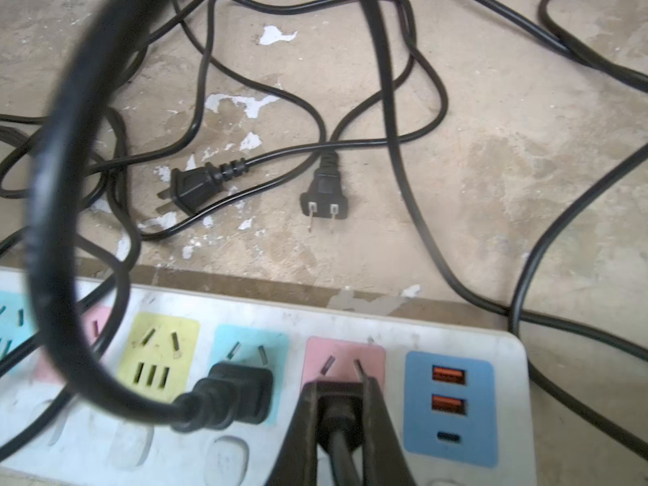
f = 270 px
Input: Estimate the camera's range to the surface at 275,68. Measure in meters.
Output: It's 0.213 m away.
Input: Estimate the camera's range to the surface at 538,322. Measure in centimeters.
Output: The surface at 538,322 sits about 13.3 cm away.
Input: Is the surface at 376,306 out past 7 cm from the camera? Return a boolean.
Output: True
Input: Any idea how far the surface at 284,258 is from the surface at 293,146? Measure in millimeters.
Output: Somewhere around 75 mm.
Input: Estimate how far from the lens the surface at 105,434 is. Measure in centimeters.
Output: Maybe 11.7 cm.
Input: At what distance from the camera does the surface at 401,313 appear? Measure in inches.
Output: Roughly 5.7 in.
